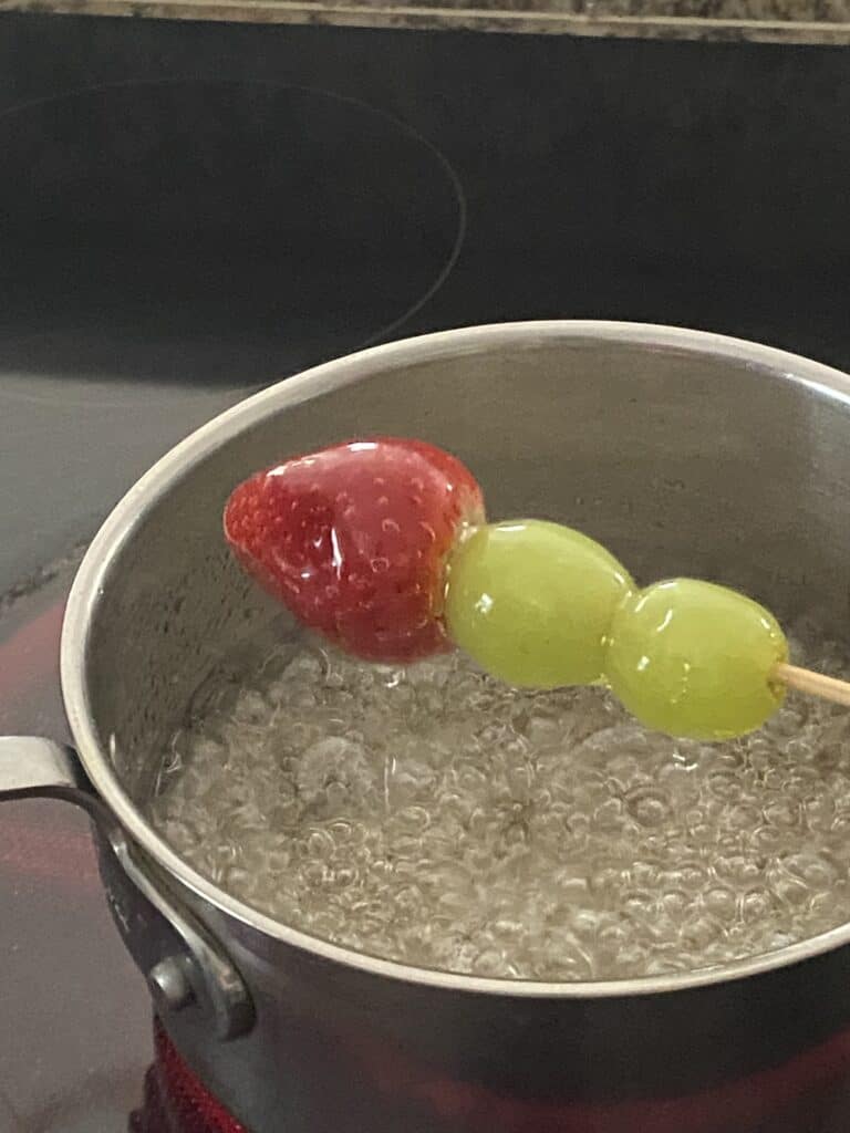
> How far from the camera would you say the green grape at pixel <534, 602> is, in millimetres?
The depth is 340 mm.
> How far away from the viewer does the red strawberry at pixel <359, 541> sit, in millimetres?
344 mm from the camera.
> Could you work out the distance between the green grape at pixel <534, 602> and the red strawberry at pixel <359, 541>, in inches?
Just about 1.0 in.
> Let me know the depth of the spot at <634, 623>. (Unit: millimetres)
It's 335 mm away.
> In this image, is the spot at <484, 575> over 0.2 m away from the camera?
yes
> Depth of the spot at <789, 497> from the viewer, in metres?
The camera is 0.418 m from the spot at <789, 497>.
